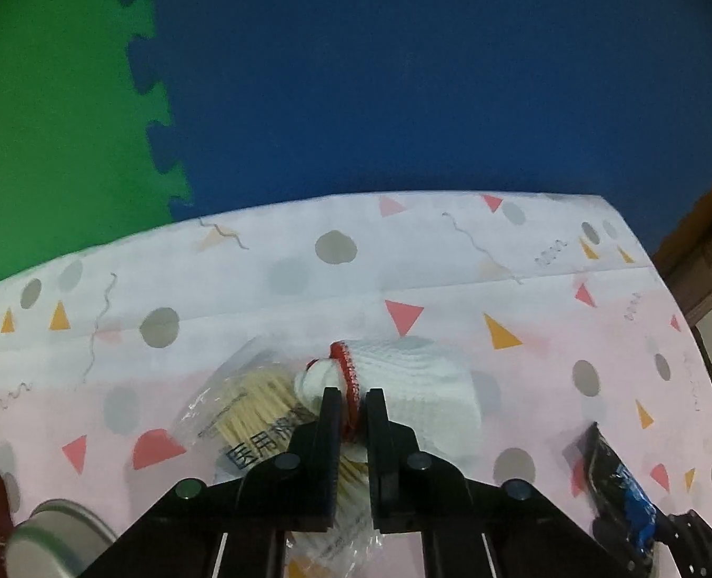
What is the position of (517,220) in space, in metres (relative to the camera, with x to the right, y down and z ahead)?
(0.161, -0.071, 0.294)

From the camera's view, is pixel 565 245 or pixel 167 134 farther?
pixel 565 245

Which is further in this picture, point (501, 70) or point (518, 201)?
point (518, 201)

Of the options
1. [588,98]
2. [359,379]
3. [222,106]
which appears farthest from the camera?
[588,98]

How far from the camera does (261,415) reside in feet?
0.443

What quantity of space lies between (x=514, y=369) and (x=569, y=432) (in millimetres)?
65

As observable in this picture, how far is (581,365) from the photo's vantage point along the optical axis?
0.209m

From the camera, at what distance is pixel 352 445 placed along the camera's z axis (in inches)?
4.72

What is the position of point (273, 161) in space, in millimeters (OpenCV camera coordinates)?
(-66, -104, 243)

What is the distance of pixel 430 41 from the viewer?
18.4 cm

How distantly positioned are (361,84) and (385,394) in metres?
0.211

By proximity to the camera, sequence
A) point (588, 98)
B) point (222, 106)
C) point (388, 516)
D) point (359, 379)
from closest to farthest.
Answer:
1. point (388, 516)
2. point (359, 379)
3. point (222, 106)
4. point (588, 98)

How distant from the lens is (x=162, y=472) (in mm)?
139

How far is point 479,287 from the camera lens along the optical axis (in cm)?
23.8

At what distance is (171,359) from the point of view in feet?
0.588

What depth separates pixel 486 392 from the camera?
0.190 meters

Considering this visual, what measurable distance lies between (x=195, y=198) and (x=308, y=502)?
26.0 centimetres

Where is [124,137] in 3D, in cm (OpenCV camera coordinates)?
(-17.5, -12.0, 18.1)

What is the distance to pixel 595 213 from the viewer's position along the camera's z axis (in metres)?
0.341

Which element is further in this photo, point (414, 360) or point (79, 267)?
point (79, 267)

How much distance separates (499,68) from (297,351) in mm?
275

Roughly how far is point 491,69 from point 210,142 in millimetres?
234

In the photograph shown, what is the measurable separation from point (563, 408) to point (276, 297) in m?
0.218
